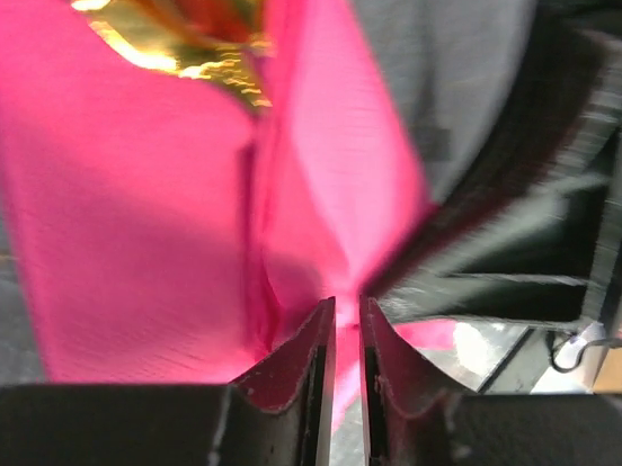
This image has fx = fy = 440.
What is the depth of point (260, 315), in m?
0.138
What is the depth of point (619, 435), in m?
0.032
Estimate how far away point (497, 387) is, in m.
0.377
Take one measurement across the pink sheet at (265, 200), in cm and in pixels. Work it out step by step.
Actual size: about 12.5 cm
Edges: (1, 200), (425, 200)
Apparent size = 425 - 1 = 424 px
